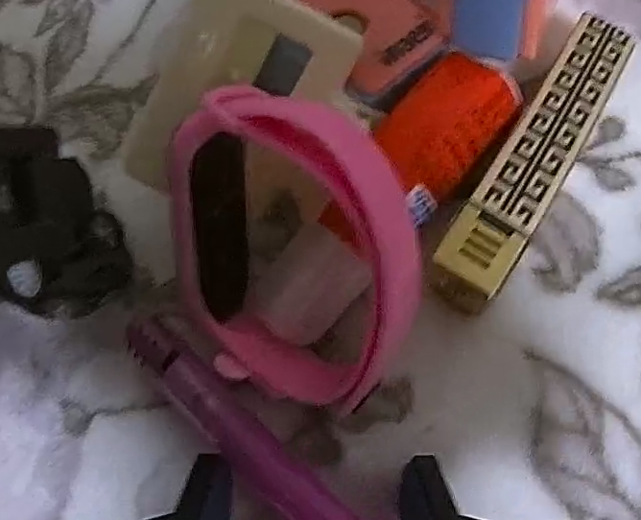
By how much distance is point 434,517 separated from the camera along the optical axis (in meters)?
0.09

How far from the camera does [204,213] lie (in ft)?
0.37

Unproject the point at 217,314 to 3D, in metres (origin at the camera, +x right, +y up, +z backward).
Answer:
(-0.022, -0.011, -0.123)

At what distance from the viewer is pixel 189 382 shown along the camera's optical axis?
0.12 meters

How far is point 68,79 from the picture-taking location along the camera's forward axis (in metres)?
0.17

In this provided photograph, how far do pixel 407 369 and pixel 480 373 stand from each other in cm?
1.6

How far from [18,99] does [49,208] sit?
124 millimetres

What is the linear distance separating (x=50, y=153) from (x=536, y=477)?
113 mm

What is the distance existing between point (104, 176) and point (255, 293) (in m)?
0.06

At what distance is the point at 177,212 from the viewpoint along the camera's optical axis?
112mm

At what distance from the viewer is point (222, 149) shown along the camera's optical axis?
109 millimetres

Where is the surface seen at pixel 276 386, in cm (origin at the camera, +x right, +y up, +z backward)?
(-0.9, -2.6, -11.9)

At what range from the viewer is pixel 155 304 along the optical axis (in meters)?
0.14

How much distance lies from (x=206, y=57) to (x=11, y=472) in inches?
4.55

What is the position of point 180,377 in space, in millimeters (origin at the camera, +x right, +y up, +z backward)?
(-31, -25, -125)

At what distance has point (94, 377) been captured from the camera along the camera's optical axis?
139mm

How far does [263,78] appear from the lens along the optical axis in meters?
0.12

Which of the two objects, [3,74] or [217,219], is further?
[3,74]

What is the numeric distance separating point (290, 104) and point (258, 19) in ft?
0.08

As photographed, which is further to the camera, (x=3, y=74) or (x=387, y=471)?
(x=3, y=74)
